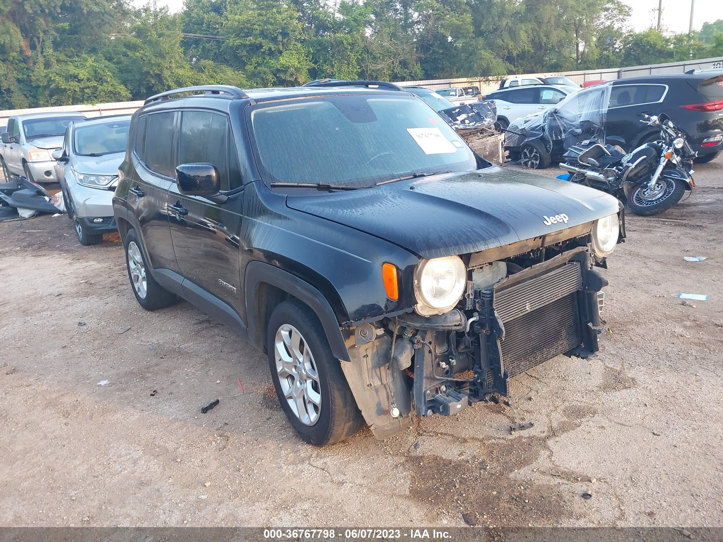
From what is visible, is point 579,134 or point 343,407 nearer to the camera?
point 343,407

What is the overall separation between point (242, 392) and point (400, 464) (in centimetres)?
142

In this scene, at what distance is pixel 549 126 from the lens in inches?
470

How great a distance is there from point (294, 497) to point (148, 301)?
134 inches

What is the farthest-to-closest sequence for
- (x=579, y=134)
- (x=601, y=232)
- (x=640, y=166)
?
(x=579, y=134)
(x=640, y=166)
(x=601, y=232)

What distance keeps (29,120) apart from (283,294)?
13343 millimetres

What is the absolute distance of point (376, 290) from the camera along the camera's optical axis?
2738 millimetres

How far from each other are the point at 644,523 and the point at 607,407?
1.03 metres

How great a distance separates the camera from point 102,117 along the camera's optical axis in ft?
32.9

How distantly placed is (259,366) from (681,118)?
30.4 ft

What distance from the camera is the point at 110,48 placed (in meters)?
37.9

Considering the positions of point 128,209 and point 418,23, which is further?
point 418,23

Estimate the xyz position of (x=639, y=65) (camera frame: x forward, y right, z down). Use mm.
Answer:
(45781, 21645, -16023)

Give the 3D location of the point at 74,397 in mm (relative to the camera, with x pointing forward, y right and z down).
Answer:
(4309, -2107, 925)

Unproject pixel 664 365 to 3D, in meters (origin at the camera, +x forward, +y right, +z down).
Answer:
(4.02, 2.08, 0.64)

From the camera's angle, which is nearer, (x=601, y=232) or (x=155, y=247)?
(x=601, y=232)

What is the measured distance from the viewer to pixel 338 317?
9.29 ft

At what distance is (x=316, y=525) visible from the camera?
2.81 m

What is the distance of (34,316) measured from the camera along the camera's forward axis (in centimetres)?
612

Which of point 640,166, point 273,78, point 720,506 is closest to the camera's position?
point 720,506

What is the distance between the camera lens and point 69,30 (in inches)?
1537

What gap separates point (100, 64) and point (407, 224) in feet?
126

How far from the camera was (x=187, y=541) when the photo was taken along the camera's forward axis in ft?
9.11
